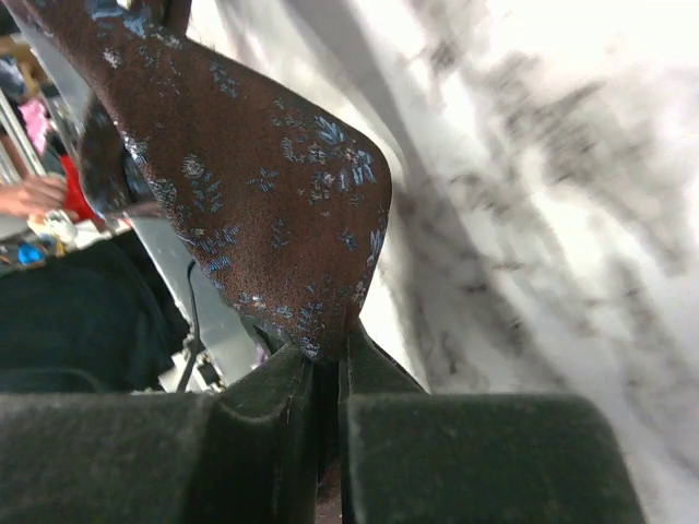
**Question:** depth of pixel (500, 122)
Tell me briefly.
**Answer:** Estimated at 3.8 inches.

**Question:** is pixel (83, 373) more distant from the lens than pixel (602, 140)
**Answer:** Yes

**Question:** If I drew a straight line from pixel (130, 317) to pixel (524, 120), how long would it be? Tell me briefly.
**Answer:** Straight line: 39.0 inches.

**Question:** Which is the closer of the two, pixel (130, 317) or pixel (484, 319)? Tell me briefly.
**Answer:** Looks like pixel (484, 319).

**Question:** What depth would a depth sensor at the camera report for pixel (647, 180)? Tell me briefly.
**Answer:** 3.0 inches from the camera.

**Question:** Depth to pixel (524, 120), please. Tell me briefly.
**Answer:** It's about 3.6 inches away.

**Question:** I want to know how far pixel (500, 122) is from pixel (83, 373). Tell me briefly.
**Answer:** Somewhere around 37.6 inches.

**Question:** how far is it pixel (602, 140) to pixel (647, 180)
Tell me briefly.
**Answer:** Approximately 0.4 inches.

